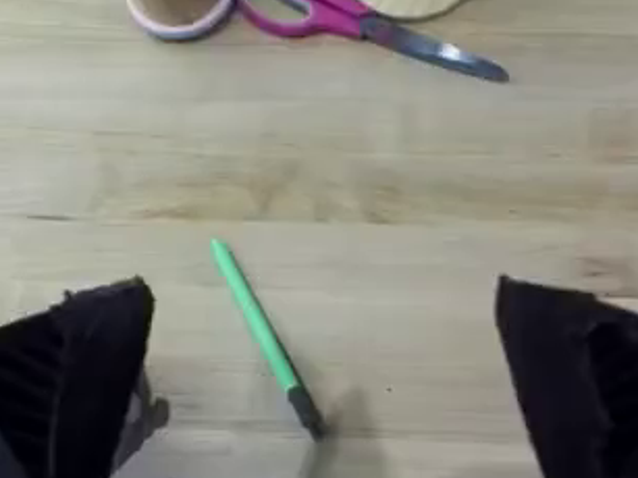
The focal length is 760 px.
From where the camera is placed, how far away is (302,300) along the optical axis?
484 mm

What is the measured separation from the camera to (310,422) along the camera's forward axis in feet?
1.461

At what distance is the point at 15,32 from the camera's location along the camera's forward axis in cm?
57.3

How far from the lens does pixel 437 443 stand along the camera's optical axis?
17.61 inches

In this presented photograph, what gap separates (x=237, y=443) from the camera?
0.458 meters

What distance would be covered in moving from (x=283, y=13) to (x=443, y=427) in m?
0.311

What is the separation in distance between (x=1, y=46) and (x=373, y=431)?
39.2cm

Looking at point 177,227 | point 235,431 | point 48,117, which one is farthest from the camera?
point 48,117

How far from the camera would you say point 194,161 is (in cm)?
52.4

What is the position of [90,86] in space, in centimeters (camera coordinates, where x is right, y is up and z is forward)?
(-16.6, 11.1, 55.1)

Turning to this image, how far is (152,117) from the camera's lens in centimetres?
53.8

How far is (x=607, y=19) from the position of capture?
20.93 inches

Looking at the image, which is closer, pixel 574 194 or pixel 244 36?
pixel 574 194

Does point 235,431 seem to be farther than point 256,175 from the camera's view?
No

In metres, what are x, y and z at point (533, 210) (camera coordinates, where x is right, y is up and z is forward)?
(0.138, 0.018, 0.490)

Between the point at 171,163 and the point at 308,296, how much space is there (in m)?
0.136

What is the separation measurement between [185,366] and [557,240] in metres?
0.248

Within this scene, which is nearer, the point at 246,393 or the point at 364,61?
the point at 246,393

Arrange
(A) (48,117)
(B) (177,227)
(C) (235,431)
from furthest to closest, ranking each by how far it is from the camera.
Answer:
(A) (48,117) → (B) (177,227) → (C) (235,431)

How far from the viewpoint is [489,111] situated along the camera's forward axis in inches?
20.32

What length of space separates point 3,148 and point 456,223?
32.1cm

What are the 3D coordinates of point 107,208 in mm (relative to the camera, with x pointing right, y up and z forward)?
(-144, 21, 517)

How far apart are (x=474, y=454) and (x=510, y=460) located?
0.020m
